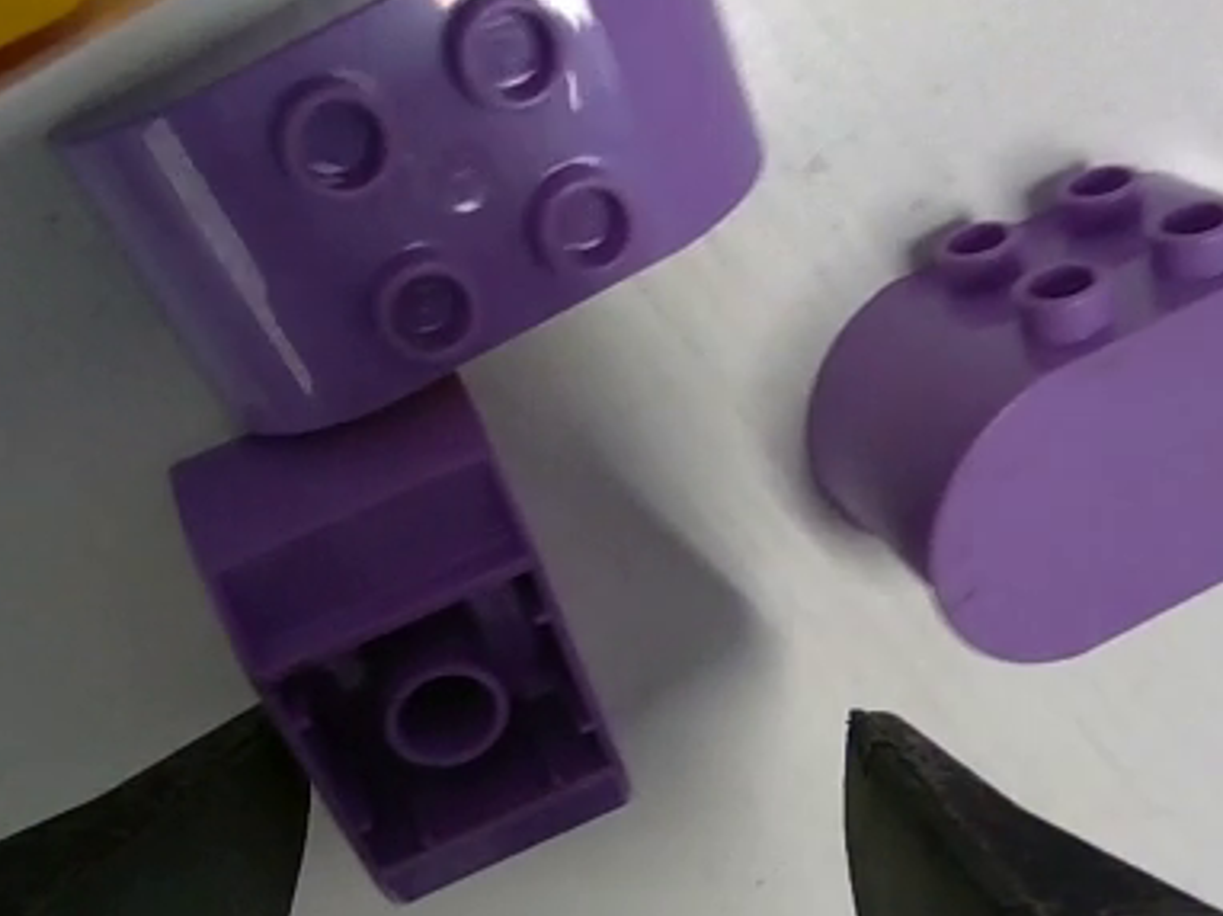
**For moving the patterned purple lego at pixel (353, 206) to the plain purple lego at pixel (1112, 398), state the direction in the image: up or down.**
down

**Toward the patterned purple lego at pixel (353, 206): must the plain purple lego at pixel (1112, 398) shift left or right in the frame?**
left

**Is the 5.7 centimetres opening of the gripper too small for the patterned purple lego at pixel (353, 206)?**
Nope

